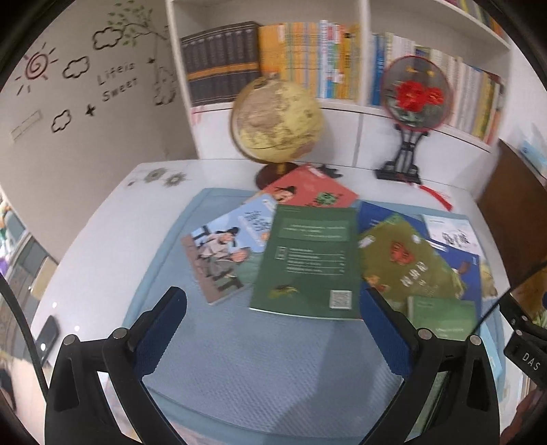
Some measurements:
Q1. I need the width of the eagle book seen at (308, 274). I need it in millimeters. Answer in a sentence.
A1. In reality, the eagle book seen at (308, 274) is 160 mm wide.

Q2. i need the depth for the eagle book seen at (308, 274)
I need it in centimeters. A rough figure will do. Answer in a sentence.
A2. From where the picture was taken, the eagle book seen at (308, 274) is about 33 cm away.

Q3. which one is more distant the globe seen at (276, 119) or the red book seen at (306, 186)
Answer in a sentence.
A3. Given the globe seen at (276, 119) and the red book seen at (306, 186), the farther one from the lens is the red book.

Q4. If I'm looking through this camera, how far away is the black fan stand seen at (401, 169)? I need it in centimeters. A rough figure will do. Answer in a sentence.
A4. Relative to the camera, the black fan stand seen at (401, 169) sits at a depth of 50 cm.

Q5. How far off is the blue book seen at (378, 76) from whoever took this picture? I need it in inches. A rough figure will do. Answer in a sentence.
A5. From the lens, the blue book seen at (378, 76) is about 15 in away.

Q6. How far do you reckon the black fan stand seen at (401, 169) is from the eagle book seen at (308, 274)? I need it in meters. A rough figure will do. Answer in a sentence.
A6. The straight-line distance between the black fan stand seen at (401, 169) and the eagle book seen at (308, 274) is 0.44 m.

